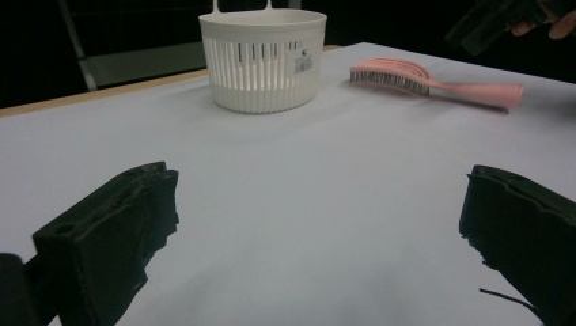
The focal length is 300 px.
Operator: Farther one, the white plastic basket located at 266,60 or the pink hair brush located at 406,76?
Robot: the pink hair brush
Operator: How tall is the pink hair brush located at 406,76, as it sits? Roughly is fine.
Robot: 3 centimeters
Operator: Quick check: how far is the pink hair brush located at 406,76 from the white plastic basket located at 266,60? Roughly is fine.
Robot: 21 centimeters
